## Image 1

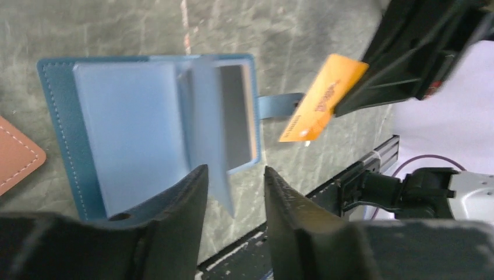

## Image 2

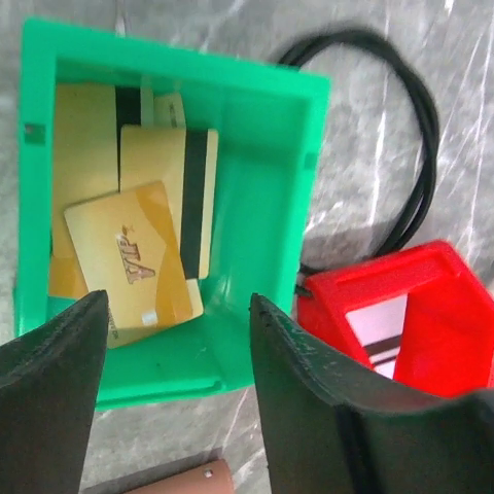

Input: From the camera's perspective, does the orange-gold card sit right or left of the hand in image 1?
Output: right
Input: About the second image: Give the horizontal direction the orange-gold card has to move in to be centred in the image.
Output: right
